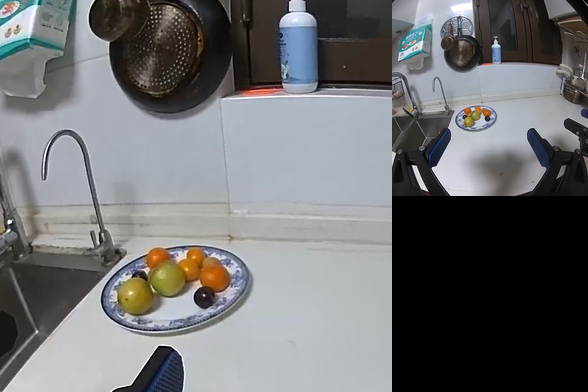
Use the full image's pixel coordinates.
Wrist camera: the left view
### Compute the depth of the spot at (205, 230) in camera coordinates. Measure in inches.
Approximately 26.6 inches

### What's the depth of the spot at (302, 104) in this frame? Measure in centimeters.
Approximately 54.9 centimeters

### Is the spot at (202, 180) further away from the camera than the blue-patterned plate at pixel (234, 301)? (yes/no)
Yes

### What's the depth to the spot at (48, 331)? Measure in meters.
Approximately 0.490 meters

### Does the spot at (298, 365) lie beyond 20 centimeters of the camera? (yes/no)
Yes

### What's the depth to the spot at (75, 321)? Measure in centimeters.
Approximately 49.1 centimeters

